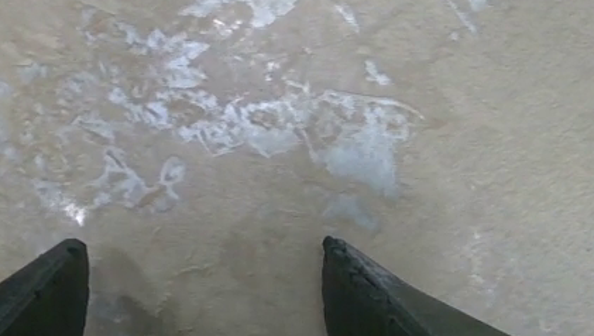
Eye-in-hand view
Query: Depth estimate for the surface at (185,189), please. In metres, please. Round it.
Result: 0.16 m.
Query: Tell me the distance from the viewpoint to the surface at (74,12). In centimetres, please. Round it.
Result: 16 cm.
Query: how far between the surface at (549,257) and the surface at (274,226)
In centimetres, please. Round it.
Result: 7 cm.
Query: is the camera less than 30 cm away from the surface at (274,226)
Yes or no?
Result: Yes.
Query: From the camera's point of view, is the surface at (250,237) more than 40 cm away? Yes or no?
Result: No.
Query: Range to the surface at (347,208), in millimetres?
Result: 156 mm.
